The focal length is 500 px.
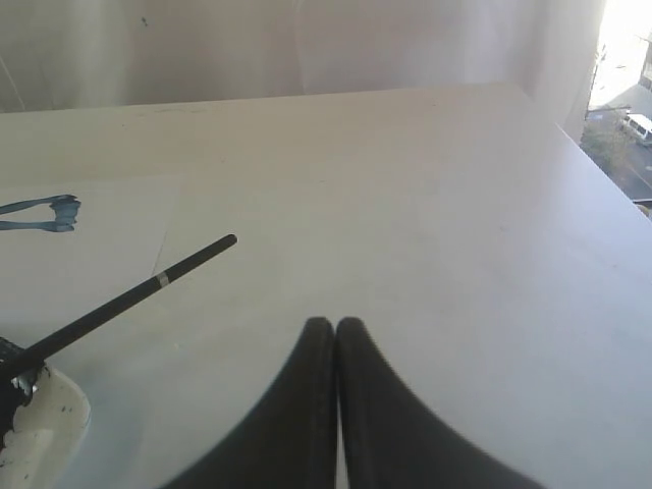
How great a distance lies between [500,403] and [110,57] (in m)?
0.72

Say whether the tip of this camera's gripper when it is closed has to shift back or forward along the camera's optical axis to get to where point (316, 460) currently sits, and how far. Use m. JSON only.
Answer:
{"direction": "back", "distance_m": 0.055}

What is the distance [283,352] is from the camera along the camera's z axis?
0.33 metres

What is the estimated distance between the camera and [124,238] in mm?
445

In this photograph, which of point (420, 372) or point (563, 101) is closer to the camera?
point (420, 372)

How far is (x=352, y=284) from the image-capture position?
383 mm

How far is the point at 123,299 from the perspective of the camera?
1.090 feet

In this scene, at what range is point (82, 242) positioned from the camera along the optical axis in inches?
17.42

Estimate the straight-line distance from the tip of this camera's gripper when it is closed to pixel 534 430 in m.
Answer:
0.21

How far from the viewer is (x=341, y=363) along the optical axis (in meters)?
0.10

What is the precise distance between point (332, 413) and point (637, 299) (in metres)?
0.34

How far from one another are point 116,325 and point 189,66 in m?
0.51

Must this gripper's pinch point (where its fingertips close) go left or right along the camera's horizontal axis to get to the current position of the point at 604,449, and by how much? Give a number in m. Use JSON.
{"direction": "right", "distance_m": 0.145}

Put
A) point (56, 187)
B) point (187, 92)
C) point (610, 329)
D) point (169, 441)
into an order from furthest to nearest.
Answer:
1. point (187, 92)
2. point (56, 187)
3. point (610, 329)
4. point (169, 441)

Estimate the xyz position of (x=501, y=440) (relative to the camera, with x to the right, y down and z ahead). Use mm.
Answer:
(95, 118, 273)

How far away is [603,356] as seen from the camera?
0.32 meters

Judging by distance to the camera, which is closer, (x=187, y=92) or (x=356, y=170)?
(x=356, y=170)

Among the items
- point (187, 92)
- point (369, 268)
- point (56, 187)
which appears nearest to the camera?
point (369, 268)

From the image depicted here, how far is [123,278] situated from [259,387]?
0.526ft

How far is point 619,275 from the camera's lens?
38.2cm

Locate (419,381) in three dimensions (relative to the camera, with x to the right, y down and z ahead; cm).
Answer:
(5.7, 9.7, 30.7)

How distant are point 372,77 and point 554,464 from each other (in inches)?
24.01

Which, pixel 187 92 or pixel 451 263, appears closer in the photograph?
pixel 451 263

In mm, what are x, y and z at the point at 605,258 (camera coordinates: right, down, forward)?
(220, 28, 398)

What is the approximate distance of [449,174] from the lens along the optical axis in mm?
522

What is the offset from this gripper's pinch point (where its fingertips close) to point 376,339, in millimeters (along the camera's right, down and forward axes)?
(33, 45, 216)

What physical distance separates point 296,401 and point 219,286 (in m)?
0.32
